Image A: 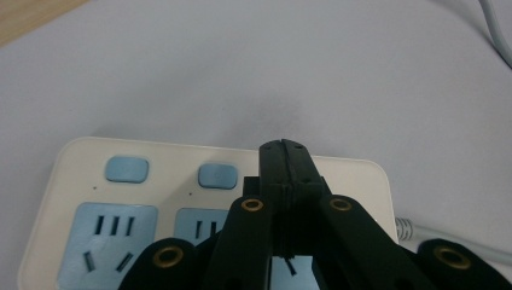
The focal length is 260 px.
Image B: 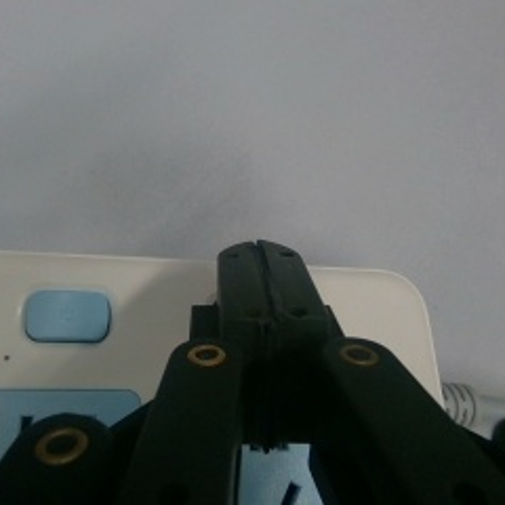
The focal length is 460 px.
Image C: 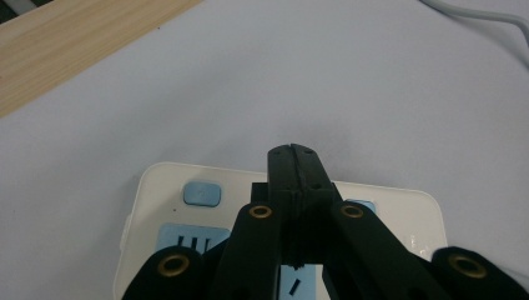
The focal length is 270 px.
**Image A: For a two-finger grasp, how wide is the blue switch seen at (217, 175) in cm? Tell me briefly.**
roughly 1.2 centimeters

